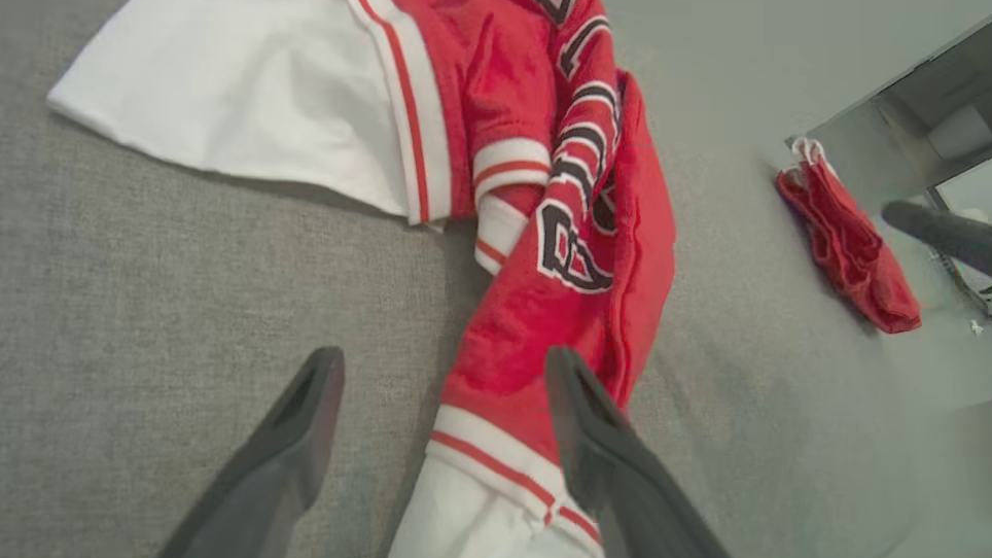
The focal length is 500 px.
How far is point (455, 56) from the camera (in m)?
0.189
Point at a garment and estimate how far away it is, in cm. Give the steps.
Location: (851, 250)
Endpoints: (793, 167), (902, 331)
Apparent size = √((902 − 793)² + (331 − 167)²) = 197 px
Real size ≈ 18.1 cm
Depth = focal length × real size ÷ apparent size = 500 × 18.1 ÷ 197 = 45.9 cm
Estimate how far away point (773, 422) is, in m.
0.315
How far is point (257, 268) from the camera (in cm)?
16.9
